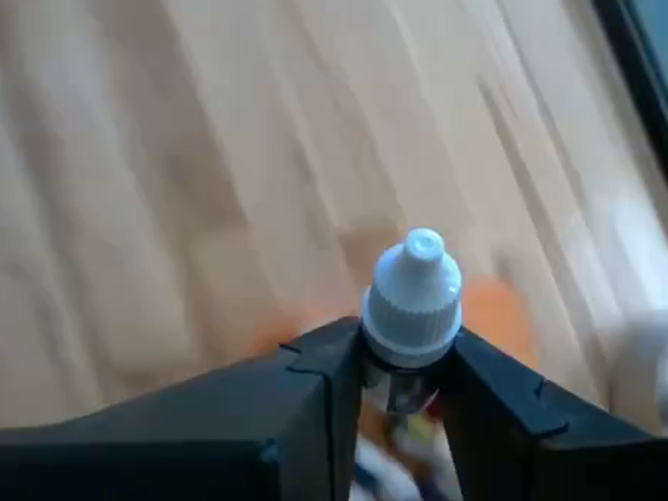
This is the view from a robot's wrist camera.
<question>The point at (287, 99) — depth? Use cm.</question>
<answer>27.5 cm.</answer>
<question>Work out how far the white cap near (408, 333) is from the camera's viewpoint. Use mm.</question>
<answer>86 mm.</answer>
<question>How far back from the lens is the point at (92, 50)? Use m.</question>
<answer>0.244 m.</answer>
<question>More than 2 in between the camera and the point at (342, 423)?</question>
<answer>Yes.</answer>
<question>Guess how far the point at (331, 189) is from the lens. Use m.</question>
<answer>0.273 m.</answer>
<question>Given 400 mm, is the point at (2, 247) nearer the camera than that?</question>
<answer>Yes.</answer>
